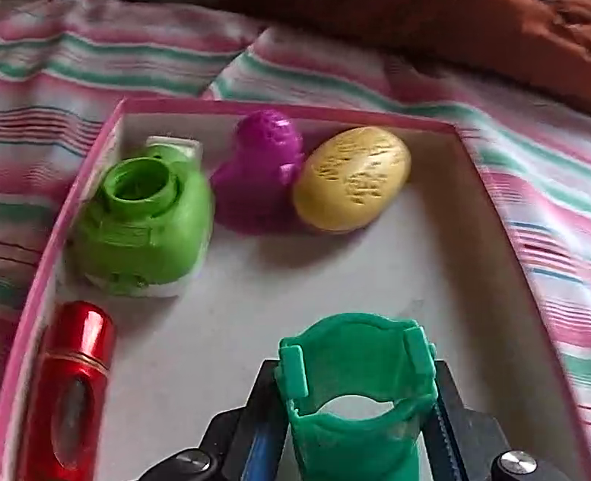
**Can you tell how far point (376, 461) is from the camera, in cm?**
9.6

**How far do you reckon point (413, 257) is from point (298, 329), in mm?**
66

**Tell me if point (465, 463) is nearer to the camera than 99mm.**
yes

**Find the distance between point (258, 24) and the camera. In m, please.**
0.372

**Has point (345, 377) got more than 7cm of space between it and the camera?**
yes

